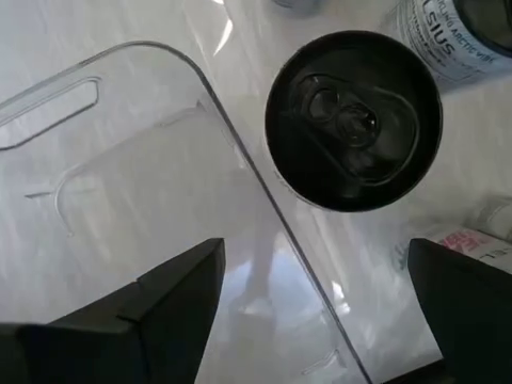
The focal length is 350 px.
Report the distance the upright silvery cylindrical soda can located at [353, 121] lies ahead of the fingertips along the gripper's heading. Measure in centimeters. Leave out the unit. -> 2.6
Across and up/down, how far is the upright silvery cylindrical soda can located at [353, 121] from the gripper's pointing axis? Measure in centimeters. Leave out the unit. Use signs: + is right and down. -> [1.2, -3.8]
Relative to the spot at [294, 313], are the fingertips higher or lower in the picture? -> higher
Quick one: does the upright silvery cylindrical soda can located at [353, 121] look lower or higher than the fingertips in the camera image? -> higher
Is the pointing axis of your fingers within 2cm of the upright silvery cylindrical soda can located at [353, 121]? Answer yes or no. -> no
